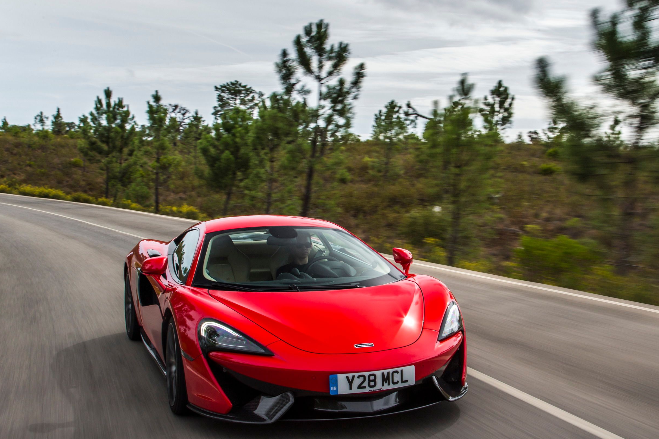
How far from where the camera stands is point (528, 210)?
28.5m

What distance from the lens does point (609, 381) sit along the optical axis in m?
4.23

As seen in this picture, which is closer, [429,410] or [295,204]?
[429,410]

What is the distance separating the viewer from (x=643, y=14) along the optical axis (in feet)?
35.7

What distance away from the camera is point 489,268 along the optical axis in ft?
46.9

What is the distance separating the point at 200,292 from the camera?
12.8 ft

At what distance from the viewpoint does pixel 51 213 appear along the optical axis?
23.8 meters

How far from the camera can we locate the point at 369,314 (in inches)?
139

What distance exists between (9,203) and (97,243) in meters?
18.0

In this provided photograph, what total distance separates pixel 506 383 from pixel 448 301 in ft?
2.84

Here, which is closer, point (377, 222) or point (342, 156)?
point (342, 156)

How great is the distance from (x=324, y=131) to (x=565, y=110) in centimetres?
1161

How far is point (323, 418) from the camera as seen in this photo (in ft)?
10.2

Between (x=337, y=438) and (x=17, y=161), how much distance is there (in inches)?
2852

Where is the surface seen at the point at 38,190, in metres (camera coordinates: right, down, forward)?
(-18.89, -1.86, 38.90)

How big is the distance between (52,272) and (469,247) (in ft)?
39.2

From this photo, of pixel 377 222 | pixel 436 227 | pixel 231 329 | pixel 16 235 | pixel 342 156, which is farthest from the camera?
pixel 377 222

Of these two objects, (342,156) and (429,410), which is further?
(342,156)

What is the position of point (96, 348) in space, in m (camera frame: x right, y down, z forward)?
(-2.13, 1.18, 5.43)

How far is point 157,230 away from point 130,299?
484 inches

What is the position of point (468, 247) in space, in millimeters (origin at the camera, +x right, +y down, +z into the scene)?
(4300, 876, 17891)

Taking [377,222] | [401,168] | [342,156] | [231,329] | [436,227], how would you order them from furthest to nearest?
[401,168] → [377,222] → [342,156] → [436,227] → [231,329]

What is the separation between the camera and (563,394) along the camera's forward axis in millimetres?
3978
